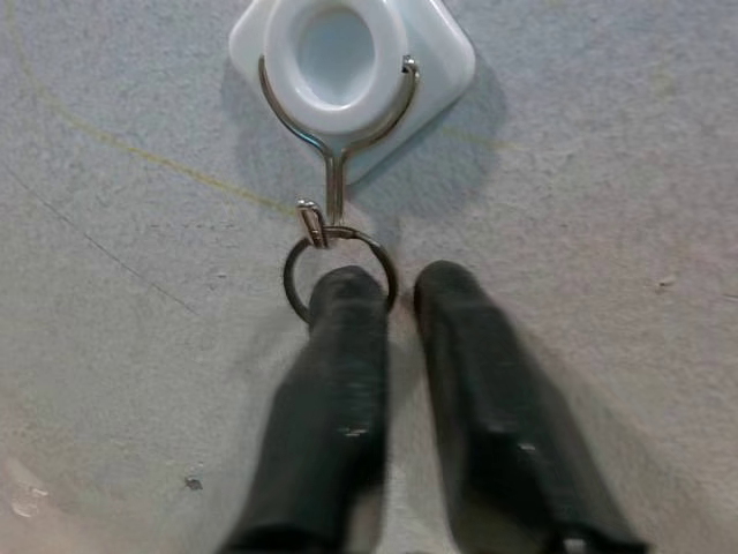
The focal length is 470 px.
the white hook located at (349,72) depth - 9 centimetres.
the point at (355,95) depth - 9 centimetres.
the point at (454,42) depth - 8 centimetres.
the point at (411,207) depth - 10 centimetres.
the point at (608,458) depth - 11 centimetres.
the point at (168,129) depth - 11 centimetres.
